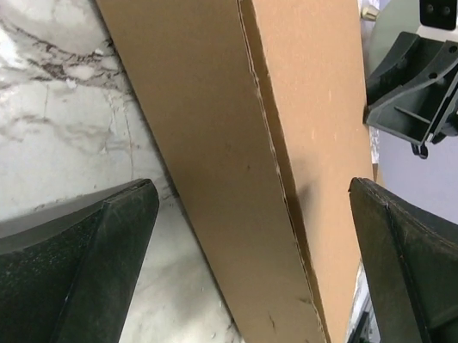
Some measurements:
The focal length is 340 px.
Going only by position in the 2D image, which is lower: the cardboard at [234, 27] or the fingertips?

the fingertips

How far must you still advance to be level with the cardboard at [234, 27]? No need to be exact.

1 cm

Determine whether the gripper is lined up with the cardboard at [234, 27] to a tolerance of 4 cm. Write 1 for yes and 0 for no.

0

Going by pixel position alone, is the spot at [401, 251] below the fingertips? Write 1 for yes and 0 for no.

1

